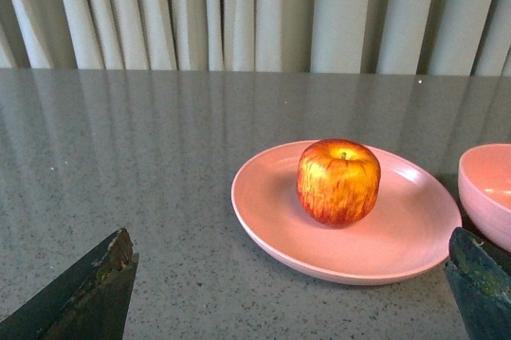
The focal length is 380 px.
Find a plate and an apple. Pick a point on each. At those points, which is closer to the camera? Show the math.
Plate: pixel (269, 215), depth: about 33.6 cm
Apple: pixel (338, 182), depth: about 29.4 cm
Depths: 29.4 < 33.6
Answer: apple
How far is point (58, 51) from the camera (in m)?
0.719
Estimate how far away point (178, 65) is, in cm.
72.2
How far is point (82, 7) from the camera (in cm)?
65.7
